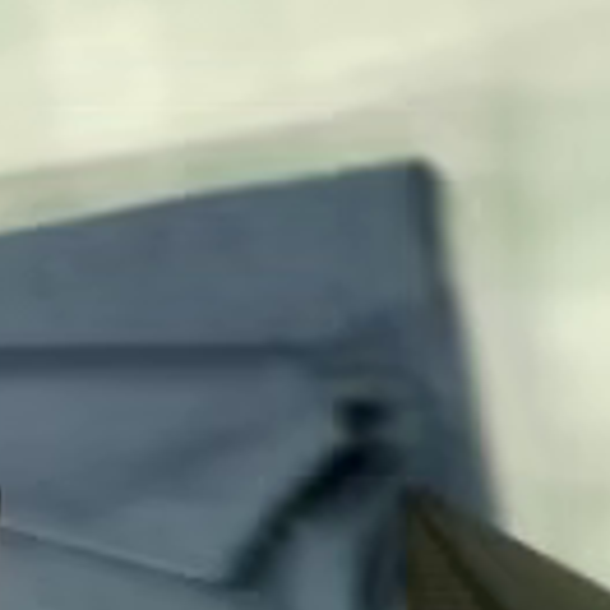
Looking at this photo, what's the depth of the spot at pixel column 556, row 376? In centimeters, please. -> 23.3 cm
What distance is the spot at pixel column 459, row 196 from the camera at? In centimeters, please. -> 23.2 cm
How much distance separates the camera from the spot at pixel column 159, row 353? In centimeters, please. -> 29.1 cm
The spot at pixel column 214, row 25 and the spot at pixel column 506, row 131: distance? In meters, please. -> 0.077 m
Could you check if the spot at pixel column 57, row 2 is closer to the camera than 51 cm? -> yes
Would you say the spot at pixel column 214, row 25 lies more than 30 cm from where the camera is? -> no
